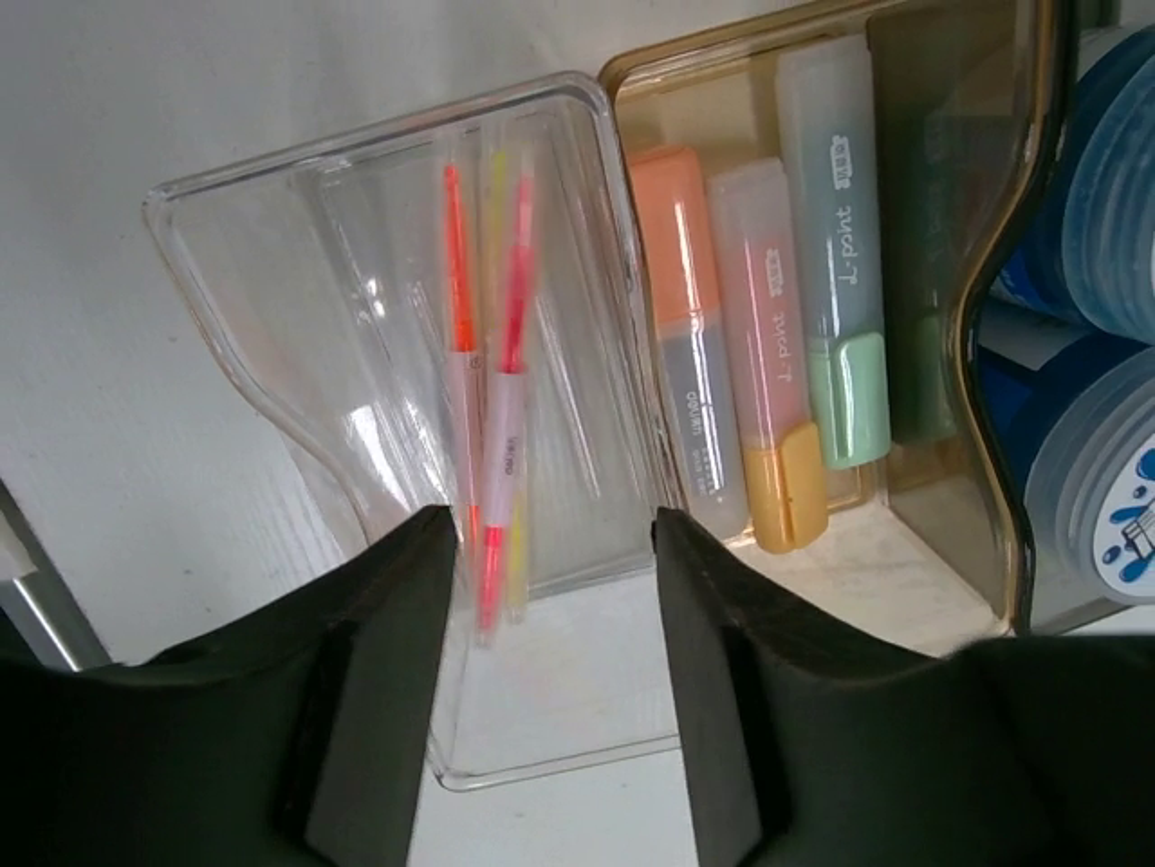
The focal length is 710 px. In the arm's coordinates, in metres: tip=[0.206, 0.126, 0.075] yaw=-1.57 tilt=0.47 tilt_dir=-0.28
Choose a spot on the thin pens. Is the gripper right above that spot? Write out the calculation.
Thin pens: at (506, 416)
Where the gripper would land: (531, 407)
Gap right in the picture ≈ -0.007 m
Gap up in the picture ≈ -0.001 m
Picture right, in the arm's axes = (cos(yaw), sin(yaw)) = (cos(-1.57), sin(-1.57)) = (0.001, -1.000)
Picture up, in the arm's axes = (-sin(yaw), cos(yaw)) = (1.000, 0.001)
Move = gap right × picture right + gap up × picture up = -0.007 × (0.001, -1.000) + (-0.001) × (1.000, 0.001) = (-0.001, 0.007) m
New position = tip + move = (0.206, 0.126) + (-0.001, 0.007) = (0.205, 0.133) m
Distance to move = √((-0.001)² + 0.007²) = 0.007 m
Lined up (within 0.02 m)? 0.007 < 0.02, so yes
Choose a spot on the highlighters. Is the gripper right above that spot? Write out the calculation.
Highlighters: at (767, 362)
Where the gripper would land: (531, 407)
Gap right in the picture ≈ 0.065 m
Gap up in the picture ≈ 0.015 m
Picture right, in the arm's axes = (cos(yaw), sin(yaw)) = (cos(-1.57), sin(-1.57)) = (0.001, -1.000)
Picture up, in the arm's axes = (-sin(yaw), cos(yaw)) = (1.000, 0.001)
Move = gap right × picture right + gap up × picture up = 0.065 × (0.001, -1.000) + 0.015 × (1.000, 0.001) = (0.015, -0.065) m
New position = tip + move = (0.206, 0.126) + (0.015, -0.065) = (0.221, 0.061) m
Distance to move = √(0.015² + (-0.065)²) = 0.067 m
Lined up (within 0.02 m)? 0.067 ≥ 0.02, so no
